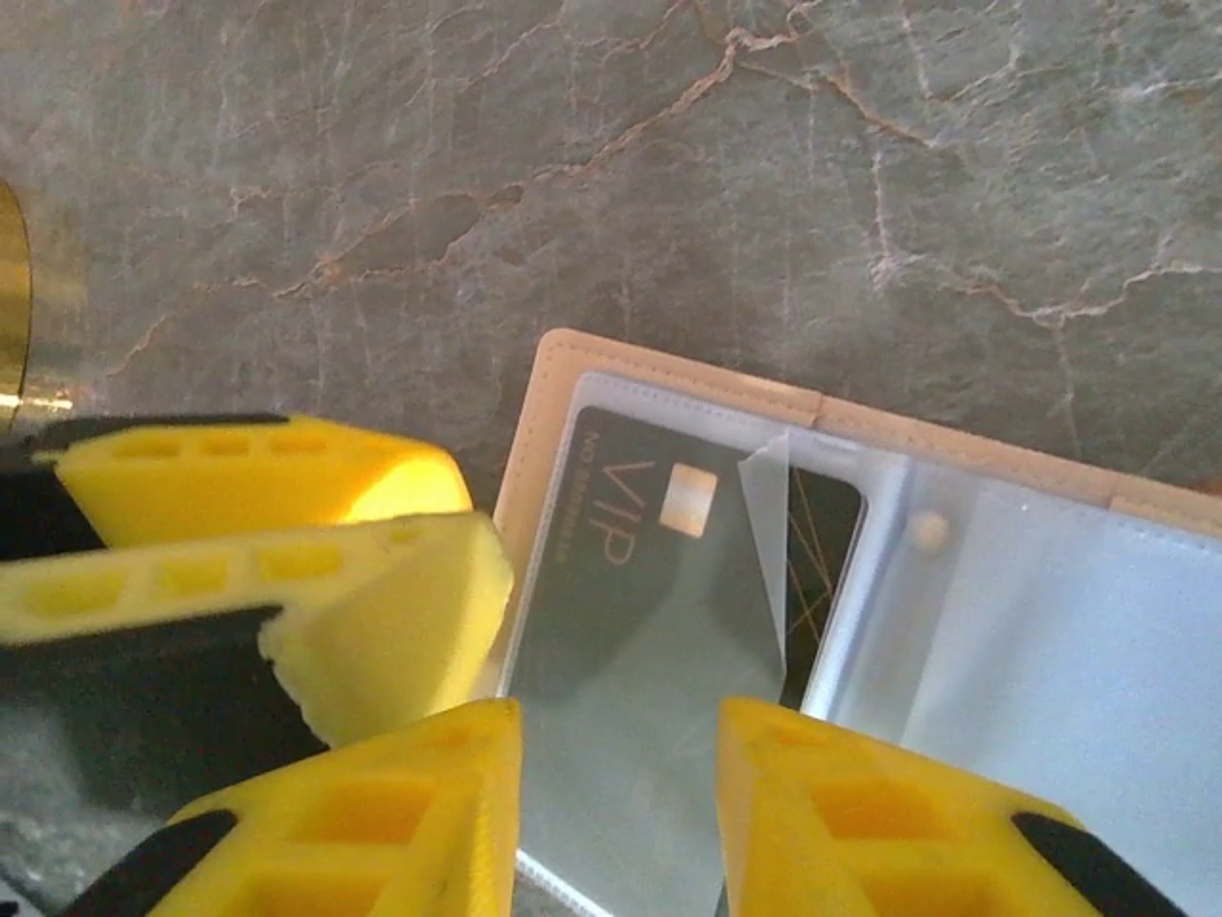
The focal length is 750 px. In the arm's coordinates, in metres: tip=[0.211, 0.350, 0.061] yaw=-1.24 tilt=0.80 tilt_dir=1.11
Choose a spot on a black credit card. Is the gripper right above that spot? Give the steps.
Black credit card: at (652, 625)
Going straight down, the gripper lands at: (755, 677)
Error right in the image ≈ -0.021 m
Error up in the image ≈ 0.007 m
Image right, in the arm's axes = (cos(yaw), sin(yaw)) = (cos(-1.24), sin(-1.24)) = (0.325, -0.946)
Image up, in the arm's axes = (-sin(yaw), cos(yaw)) = (0.946, 0.325)
Move = error right * image right + error up * image up = -0.021 * (0.325, -0.946) + 0.007 * (0.946, 0.325) = (0.000, 0.022) m
Target = tip + move = (0.211, 0.350) + (0.000, 0.022) = (0.211, 0.372) m
Distance to move = sqrt(0.000^2 + 0.022^2) = 0.022 m
Lined up (within 0.02 m)? 0.022 >= 0.02, so no
